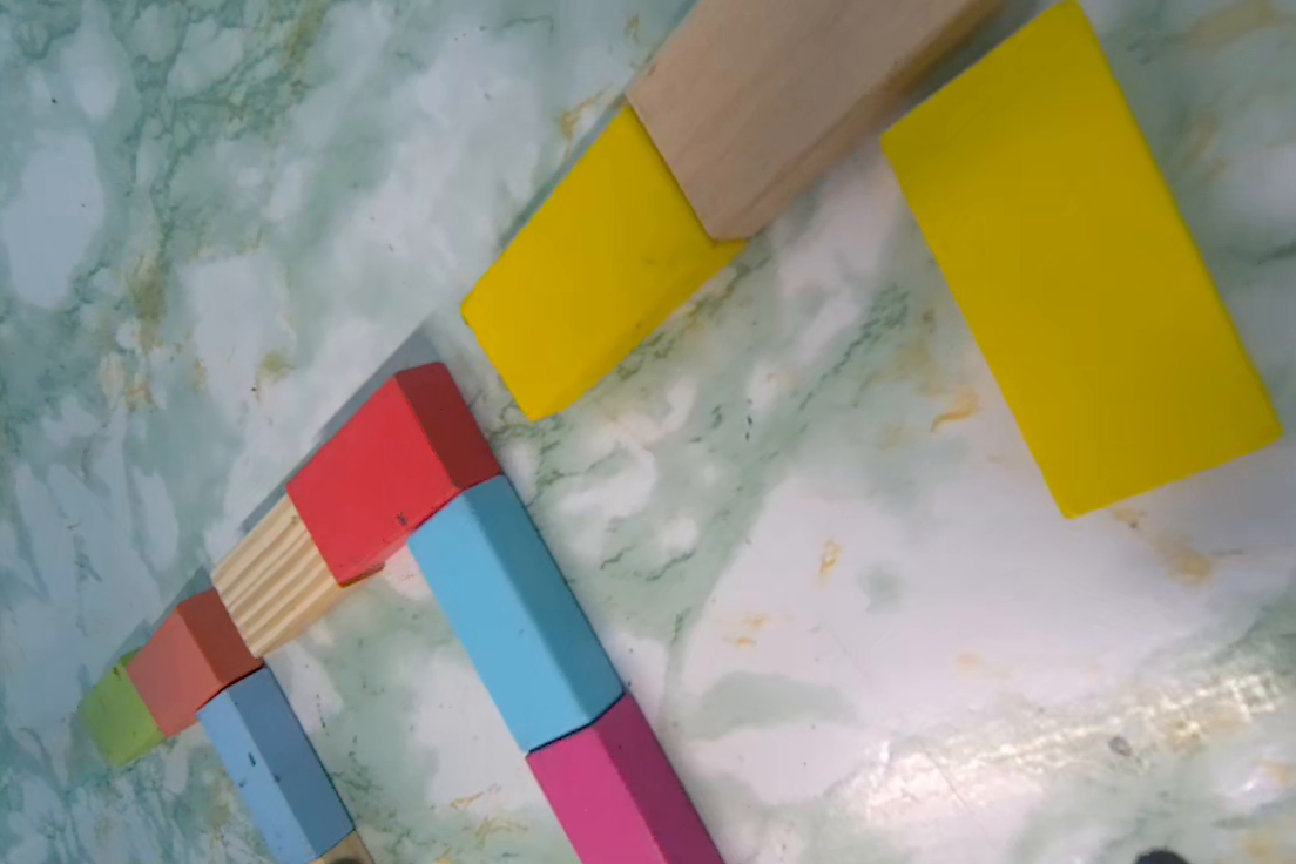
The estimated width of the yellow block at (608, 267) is 31 mm.
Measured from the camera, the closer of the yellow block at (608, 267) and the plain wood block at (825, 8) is the plain wood block.
